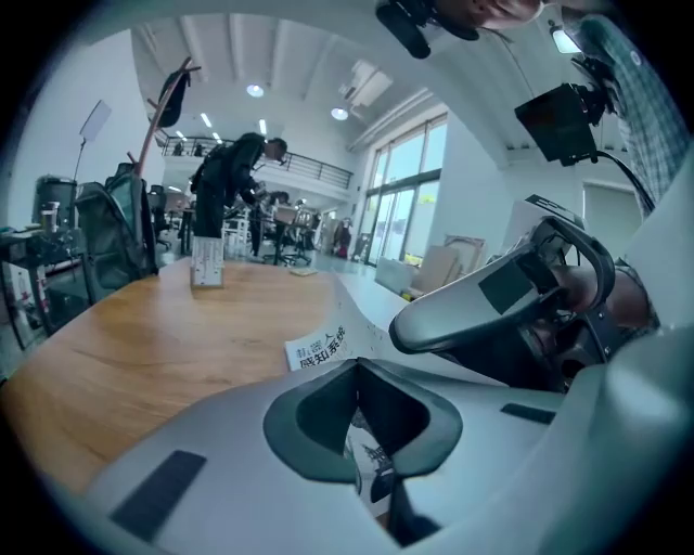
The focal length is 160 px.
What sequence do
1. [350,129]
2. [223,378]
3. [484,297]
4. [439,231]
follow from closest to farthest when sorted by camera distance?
1. [484,297]
2. [223,378]
3. [439,231]
4. [350,129]

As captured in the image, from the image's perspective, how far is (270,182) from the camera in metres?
4.82

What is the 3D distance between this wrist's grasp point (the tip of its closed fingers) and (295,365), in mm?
159

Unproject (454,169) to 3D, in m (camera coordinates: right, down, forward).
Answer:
(1.885, -2.002, 2.434)

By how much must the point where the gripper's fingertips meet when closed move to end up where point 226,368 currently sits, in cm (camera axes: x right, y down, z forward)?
(-18.6, 7.4, 6.9)

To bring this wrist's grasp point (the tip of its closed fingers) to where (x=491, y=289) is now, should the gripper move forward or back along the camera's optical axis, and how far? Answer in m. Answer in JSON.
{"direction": "back", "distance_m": 0.048}

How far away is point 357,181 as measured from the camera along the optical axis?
17.534 ft

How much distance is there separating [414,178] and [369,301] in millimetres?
4136

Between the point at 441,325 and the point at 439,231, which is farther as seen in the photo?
the point at 439,231

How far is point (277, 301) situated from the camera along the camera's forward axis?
1.390 feet

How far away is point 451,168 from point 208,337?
3.78 metres

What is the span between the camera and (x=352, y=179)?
219.88 inches

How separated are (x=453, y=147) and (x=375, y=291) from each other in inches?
141.06

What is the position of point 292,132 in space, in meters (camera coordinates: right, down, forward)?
(-2.067, -4.922, 4.314)

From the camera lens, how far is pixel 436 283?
2481 mm

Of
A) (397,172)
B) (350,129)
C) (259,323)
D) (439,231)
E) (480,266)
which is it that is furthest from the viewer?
(350,129)

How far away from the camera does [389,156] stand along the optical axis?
174.87 inches

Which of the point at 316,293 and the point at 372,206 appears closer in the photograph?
the point at 316,293

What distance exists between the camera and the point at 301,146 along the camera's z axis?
4657 mm

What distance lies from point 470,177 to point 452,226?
3.044 ft

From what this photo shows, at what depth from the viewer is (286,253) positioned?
3.34m

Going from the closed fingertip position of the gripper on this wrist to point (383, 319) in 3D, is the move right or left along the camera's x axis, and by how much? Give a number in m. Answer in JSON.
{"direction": "right", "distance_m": 0.081}

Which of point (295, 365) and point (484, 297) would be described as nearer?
point (484, 297)

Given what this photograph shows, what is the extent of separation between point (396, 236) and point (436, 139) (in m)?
2.67

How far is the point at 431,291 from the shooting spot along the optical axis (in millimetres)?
2520

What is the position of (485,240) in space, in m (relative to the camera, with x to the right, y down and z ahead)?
(1.958, -0.553, 2.020)

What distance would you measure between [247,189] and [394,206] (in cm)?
393.6
